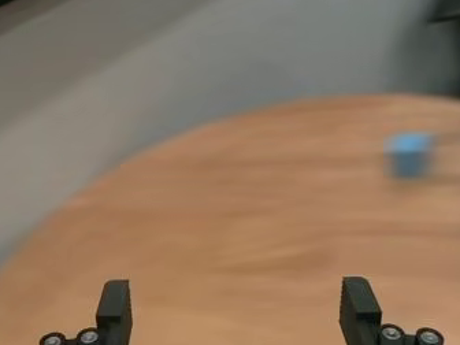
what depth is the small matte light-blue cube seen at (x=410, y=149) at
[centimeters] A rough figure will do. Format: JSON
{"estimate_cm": 48}

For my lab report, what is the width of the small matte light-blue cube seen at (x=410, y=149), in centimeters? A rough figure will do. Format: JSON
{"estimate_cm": 4}

